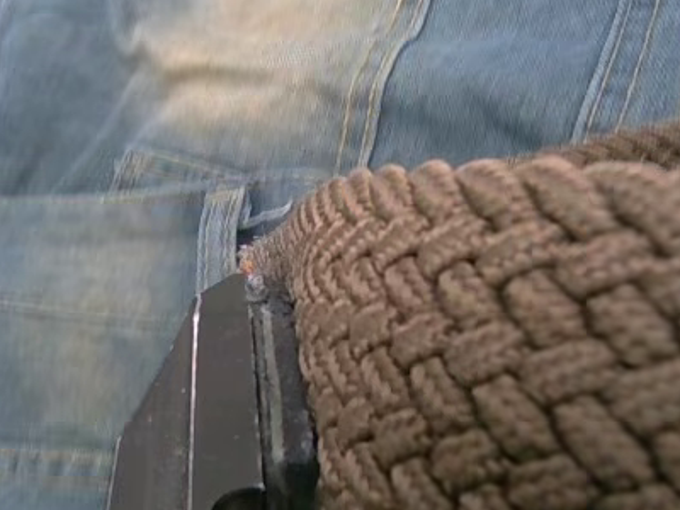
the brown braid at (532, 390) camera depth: 57 mm
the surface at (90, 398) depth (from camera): 199 mm
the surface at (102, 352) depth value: 203 mm
